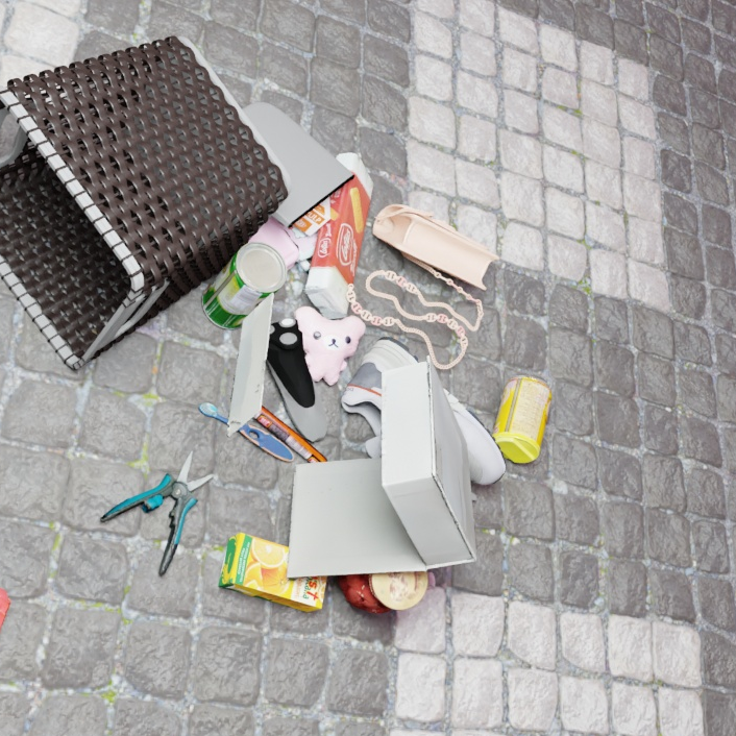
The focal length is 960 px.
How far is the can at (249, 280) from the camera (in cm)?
116.5
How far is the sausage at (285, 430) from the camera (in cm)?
118.3
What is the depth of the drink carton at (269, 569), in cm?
110.9
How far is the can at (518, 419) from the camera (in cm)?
131.6
